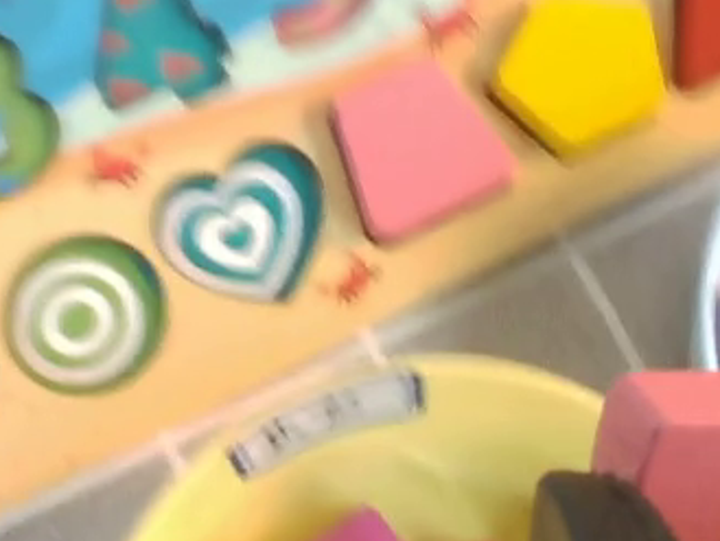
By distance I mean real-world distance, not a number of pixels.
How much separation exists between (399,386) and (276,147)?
71mm

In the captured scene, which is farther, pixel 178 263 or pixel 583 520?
pixel 178 263

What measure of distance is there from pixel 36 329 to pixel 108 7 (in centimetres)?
7.5

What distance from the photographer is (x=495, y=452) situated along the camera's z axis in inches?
10.14

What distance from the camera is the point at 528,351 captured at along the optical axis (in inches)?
11.06

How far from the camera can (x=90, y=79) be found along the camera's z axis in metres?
0.291

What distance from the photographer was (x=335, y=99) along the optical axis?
0.288 meters

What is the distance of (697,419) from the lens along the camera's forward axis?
0.117m

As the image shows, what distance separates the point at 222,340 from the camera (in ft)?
0.912

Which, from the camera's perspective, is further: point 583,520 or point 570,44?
point 570,44

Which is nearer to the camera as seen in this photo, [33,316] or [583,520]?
[583,520]

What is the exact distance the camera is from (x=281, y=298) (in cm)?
28.1

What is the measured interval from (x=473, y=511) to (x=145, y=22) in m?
0.129

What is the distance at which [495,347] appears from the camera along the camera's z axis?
11.03 inches

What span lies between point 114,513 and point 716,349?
0.127 metres

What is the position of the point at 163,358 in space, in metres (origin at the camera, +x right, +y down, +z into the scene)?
(-0.041, 0.018, 0.277)

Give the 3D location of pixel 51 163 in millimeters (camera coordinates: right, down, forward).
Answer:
(-67, -23, 287)

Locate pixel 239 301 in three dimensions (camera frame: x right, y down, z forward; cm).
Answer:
(-2.5, 0.6, 28.1)

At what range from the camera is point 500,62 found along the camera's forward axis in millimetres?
291

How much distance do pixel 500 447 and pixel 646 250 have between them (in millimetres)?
60

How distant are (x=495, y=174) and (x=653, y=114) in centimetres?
3.6
